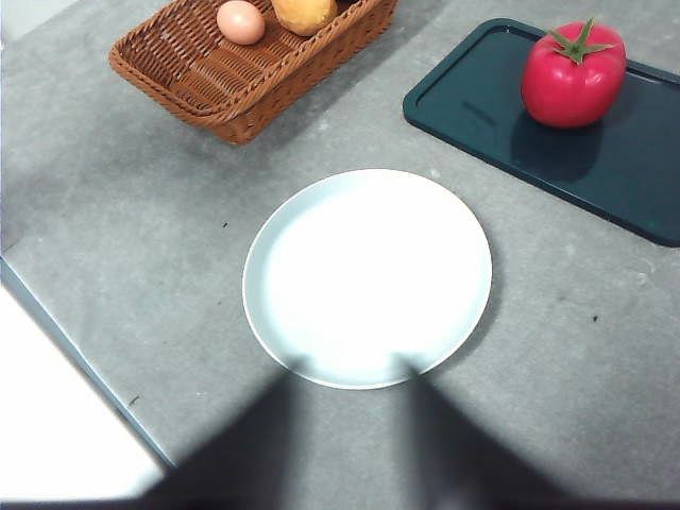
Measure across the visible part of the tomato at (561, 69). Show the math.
Actual size ≈ 7.2 cm
Edges: (528, 58), (619, 88)
Size in pixels = √((619 − 528)² + (88 − 58)²) = 96 px
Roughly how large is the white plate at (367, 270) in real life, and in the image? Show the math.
Actual size ≈ 18.5 cm
Edges: (250, 326), (482, 230)
Size in pixels = √((482 − 250)² + (326 − 230)²) = 251 px
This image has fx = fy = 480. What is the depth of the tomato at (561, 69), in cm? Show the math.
Depth = focal length × actual size ÷ size in pixels = 480 × 7.2 ÷ 96 = 36.0 cm
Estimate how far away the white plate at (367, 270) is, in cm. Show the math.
Depth = focal length × actual size ÷ size in pixels = 480 × 18.5 ÷ 251 = 35.4 cm
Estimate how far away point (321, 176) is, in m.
0.44
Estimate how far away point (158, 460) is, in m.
0.33
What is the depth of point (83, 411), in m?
0.36
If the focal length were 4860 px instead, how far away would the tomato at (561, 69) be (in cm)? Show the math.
Depth = focal length × actual size ÷ size in pixels = 4860 × 7.2 ÷ 96 = 364.5 cm
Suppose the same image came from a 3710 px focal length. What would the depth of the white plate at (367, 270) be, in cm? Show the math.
Depth = focal length × actual size ÷ size in pixels = 3710 × 18.5 ÷ 251 = 273.4 cm
